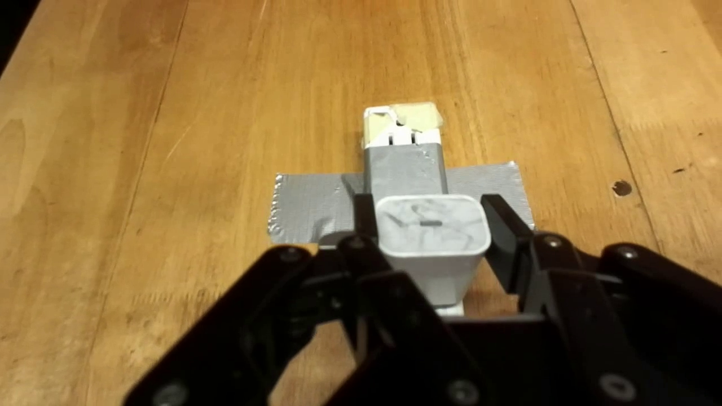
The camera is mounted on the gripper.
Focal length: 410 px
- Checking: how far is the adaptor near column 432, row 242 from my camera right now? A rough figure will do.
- 0.15 metres
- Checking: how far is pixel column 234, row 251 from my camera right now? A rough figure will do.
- 0.25 metres
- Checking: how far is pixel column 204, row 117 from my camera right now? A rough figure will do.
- 0.31 metres
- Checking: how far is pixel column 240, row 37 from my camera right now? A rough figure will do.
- 0.34 metres
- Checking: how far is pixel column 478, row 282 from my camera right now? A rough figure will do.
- 0.23 metres
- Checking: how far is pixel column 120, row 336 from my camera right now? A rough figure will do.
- 0.24 metres
